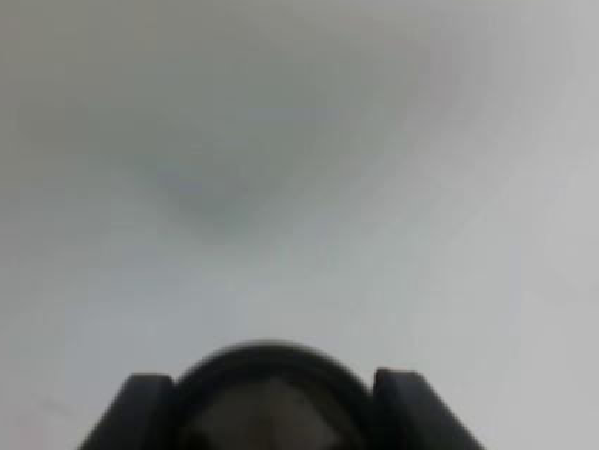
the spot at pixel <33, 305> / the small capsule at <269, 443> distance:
115mm.
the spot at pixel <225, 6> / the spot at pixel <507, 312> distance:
97mm.
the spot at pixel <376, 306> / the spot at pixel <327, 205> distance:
26mm.
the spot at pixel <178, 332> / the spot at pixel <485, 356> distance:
73mm.
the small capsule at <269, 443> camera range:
99mm.
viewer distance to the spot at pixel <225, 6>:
199mm.
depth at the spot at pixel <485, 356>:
208mm.
